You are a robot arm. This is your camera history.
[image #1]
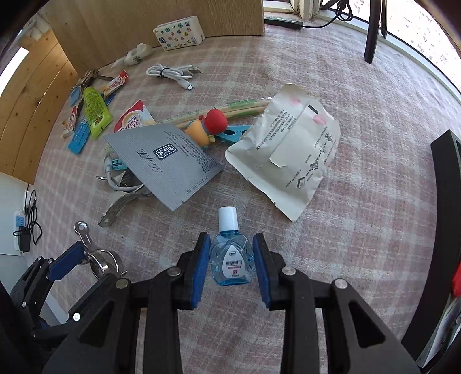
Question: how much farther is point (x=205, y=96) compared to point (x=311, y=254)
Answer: 52 mm

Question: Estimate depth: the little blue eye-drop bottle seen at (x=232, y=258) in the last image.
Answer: 103 mm

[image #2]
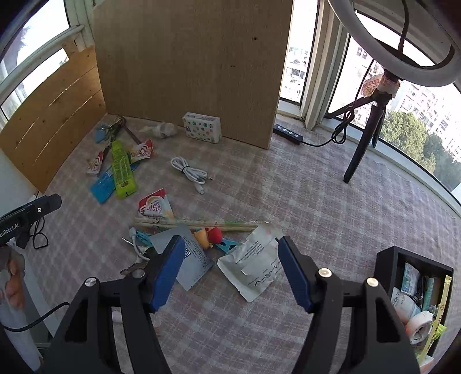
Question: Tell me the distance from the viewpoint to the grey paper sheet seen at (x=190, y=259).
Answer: 199 mm

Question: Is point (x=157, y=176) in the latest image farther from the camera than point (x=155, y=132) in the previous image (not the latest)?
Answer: yep

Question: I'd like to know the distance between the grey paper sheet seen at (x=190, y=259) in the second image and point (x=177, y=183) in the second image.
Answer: 149 mm

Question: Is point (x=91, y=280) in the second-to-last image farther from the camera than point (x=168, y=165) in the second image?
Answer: nope

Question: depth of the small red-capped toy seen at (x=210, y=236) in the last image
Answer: 230 mm

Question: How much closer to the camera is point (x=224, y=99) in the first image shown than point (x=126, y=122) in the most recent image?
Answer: 244 mm

